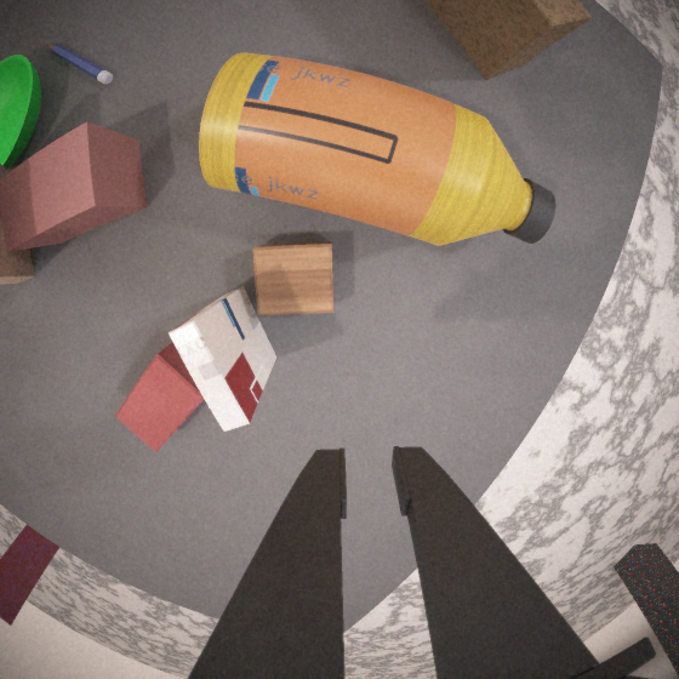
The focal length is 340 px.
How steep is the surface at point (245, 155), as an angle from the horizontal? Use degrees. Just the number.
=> 37
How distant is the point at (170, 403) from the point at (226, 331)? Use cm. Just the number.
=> 7.2
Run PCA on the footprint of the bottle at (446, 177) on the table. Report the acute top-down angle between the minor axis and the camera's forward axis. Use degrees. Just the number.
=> 15
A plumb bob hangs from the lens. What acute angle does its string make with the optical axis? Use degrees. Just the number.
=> 19
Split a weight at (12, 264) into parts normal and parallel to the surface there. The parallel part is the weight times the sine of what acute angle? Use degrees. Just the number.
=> 54
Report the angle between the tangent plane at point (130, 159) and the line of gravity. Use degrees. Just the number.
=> 0
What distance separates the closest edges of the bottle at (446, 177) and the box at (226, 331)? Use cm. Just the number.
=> 4.9
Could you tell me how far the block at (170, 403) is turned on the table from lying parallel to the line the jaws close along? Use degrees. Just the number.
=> 44
